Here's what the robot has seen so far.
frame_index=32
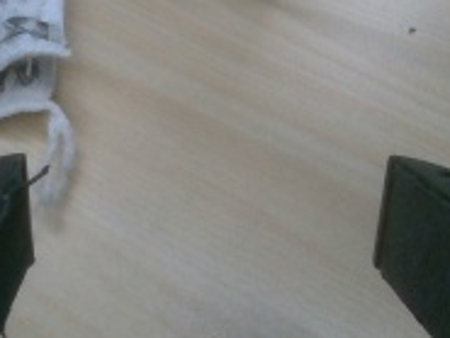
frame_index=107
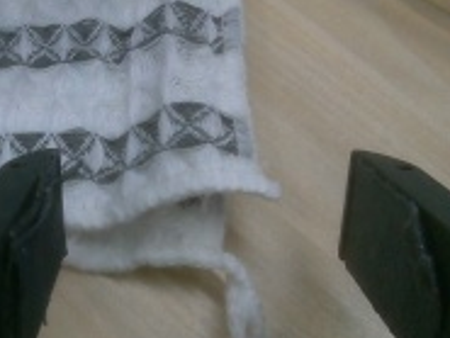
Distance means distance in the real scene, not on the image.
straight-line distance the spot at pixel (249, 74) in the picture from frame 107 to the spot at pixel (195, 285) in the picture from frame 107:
5.9 cm
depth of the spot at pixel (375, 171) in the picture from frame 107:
9.0 cm
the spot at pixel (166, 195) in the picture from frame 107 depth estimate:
10.4 cm
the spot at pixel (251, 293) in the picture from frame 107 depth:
11.5 cm
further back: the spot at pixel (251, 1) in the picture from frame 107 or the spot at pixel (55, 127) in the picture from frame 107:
The spot at pixel (251, 1) in the picture from frame 107
